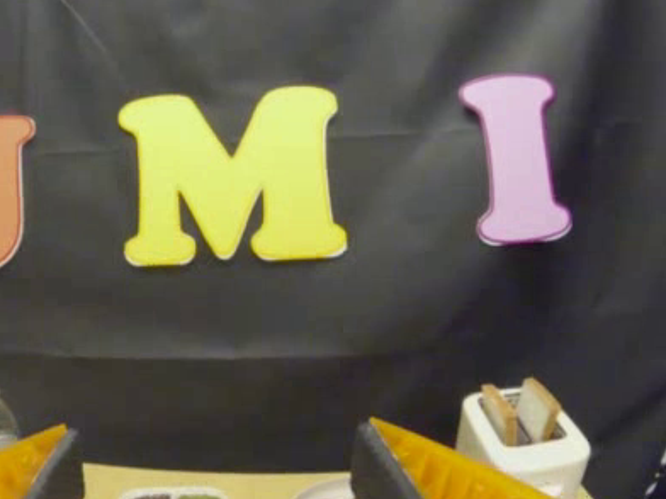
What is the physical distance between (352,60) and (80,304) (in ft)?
2.16

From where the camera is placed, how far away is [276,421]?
0.88 m

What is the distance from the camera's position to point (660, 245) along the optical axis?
3.017 ft

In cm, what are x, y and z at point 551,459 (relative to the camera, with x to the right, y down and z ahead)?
(26.4, 26.9, 54.8)

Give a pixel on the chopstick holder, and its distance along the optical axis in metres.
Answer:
(524,455), 0.565 metres

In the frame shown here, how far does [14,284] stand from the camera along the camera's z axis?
0.81m

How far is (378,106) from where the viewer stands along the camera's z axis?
0.88 meters

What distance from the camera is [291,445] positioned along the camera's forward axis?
34.83 inches

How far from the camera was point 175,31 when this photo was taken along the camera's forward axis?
836 mm

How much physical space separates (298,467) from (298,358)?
9.17 inches

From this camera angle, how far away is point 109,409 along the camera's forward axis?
0.85 meters

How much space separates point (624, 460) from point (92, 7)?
1.46 metres

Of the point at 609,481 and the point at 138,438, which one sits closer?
the point at 138,438

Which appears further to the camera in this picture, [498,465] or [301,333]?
[301,333]

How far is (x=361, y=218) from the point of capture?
0.88 metres

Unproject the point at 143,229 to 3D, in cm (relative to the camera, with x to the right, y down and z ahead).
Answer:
(-30.8, -3.5, 85.0)

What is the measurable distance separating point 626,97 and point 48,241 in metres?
1.10

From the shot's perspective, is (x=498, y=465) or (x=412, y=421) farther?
(x=412, y=421)
